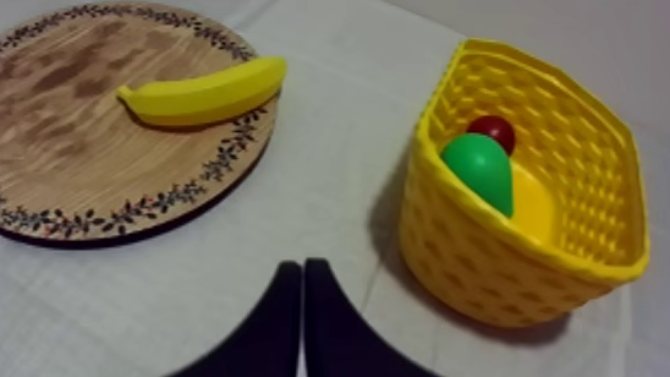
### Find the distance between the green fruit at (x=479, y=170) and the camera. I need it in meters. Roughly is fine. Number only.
0.34

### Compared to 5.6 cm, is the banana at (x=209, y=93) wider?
no

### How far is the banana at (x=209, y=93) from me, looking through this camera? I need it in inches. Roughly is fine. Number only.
14

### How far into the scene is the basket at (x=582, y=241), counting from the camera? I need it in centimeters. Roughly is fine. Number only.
34

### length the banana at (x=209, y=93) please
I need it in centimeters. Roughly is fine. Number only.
12

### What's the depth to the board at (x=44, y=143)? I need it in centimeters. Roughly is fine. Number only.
32

